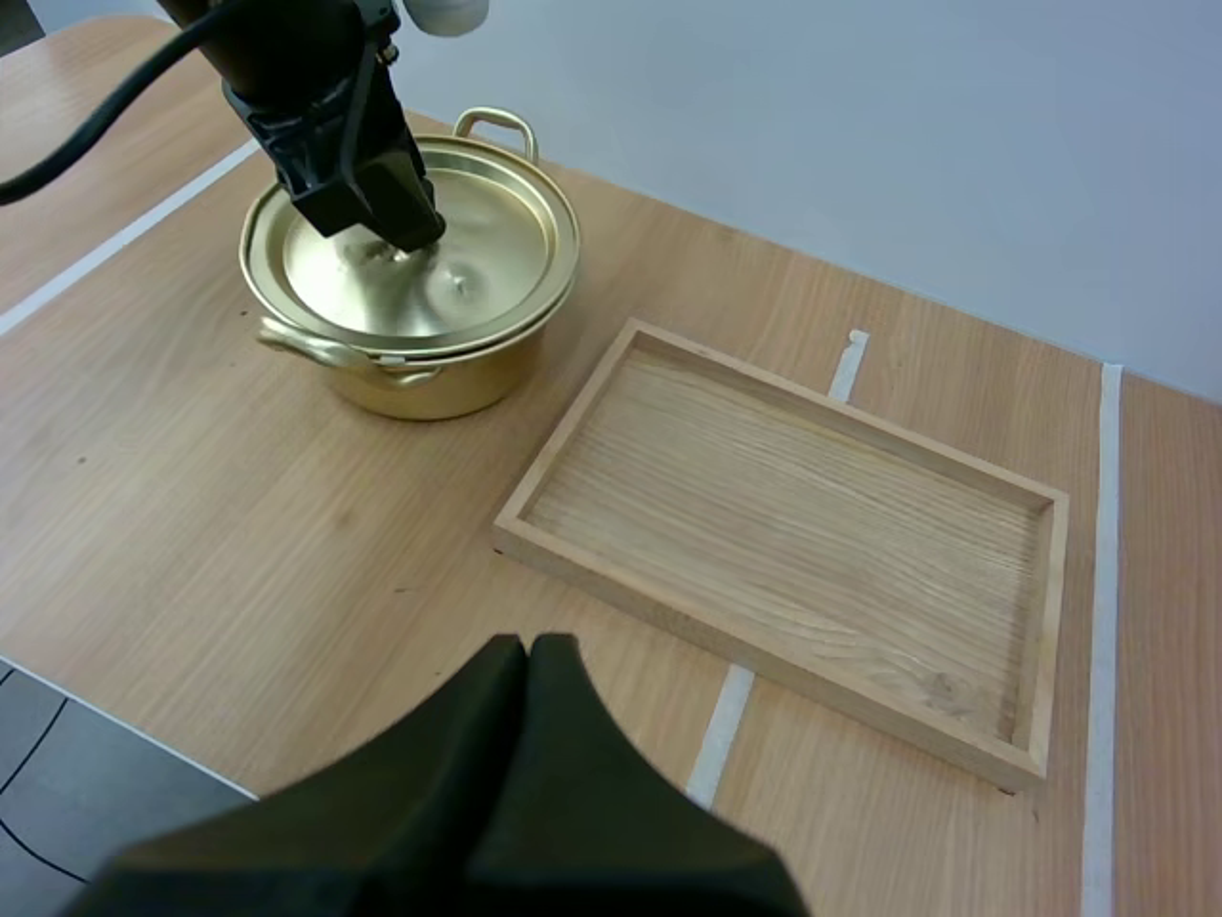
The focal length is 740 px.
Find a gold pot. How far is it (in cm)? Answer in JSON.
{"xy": [422, 335], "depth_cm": 34.3}
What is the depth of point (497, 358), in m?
0.368
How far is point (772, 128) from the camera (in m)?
0.467
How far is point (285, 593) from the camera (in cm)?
33.9
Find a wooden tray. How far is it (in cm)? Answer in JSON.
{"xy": [829, 549], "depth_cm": 37.4}
